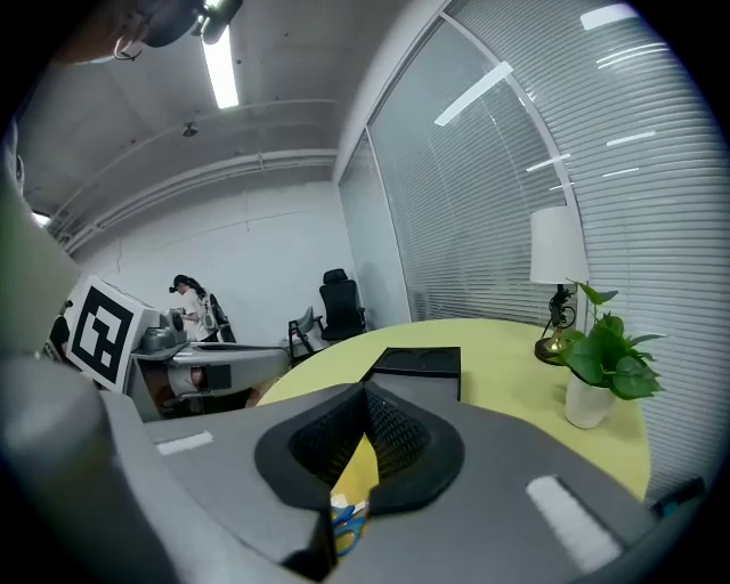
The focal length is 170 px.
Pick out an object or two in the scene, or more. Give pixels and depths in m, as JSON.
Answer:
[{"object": "container", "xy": [419, 361], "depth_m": 0.378}]

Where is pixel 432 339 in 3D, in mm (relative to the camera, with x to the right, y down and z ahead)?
(266, 178, 641)

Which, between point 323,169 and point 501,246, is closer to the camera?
point 501,246

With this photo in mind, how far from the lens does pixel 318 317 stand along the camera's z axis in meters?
2.159

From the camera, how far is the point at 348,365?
0.581 m

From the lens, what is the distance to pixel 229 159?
1424mm

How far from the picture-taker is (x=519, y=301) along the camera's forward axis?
1.905 feet

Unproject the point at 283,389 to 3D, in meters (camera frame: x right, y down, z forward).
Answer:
(-0.259, 0.302, 0.475)

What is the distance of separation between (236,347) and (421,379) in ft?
1.092

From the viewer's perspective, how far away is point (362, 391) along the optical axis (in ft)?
0.326

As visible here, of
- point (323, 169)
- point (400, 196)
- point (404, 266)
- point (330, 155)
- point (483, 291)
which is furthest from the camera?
point (323, 169)

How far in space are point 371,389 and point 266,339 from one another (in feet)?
8.274

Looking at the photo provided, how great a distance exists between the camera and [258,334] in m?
2.110

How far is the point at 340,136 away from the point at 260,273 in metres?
2.034

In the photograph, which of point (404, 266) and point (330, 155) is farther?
point (330, 155)

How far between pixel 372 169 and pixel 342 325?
1787 millimetres

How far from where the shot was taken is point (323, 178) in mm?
2270

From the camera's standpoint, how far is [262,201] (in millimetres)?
2060
